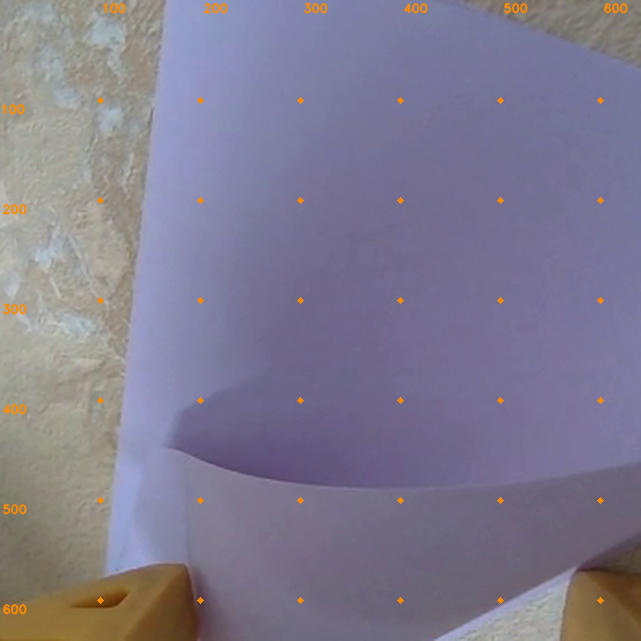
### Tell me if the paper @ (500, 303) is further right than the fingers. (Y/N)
Y

